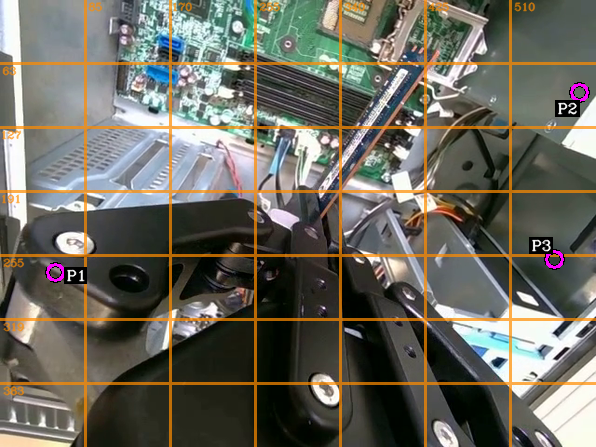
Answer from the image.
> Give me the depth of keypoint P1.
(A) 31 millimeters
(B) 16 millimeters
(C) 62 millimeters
C
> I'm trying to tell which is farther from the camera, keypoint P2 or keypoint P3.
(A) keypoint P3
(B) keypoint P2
A
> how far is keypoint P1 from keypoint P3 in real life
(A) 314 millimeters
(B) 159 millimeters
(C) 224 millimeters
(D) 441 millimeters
A
